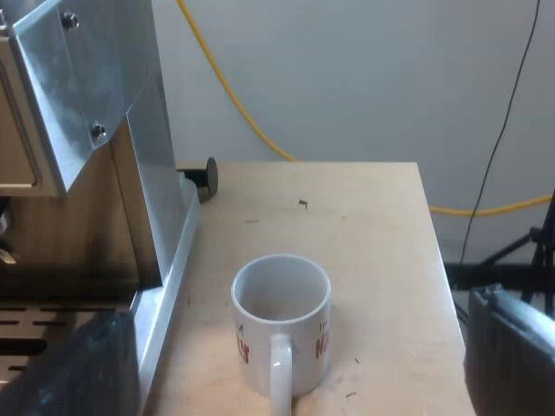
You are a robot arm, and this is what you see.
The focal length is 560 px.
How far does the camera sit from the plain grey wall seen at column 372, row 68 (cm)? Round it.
123 centimetres
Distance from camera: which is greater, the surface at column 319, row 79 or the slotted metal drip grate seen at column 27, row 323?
the surface at column 319, row 79
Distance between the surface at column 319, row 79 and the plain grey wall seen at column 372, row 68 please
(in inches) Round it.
5 inches
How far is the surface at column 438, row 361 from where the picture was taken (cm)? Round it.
50 centimetres
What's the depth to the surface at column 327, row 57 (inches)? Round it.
48 inches
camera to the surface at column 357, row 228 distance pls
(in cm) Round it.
67 centimetres
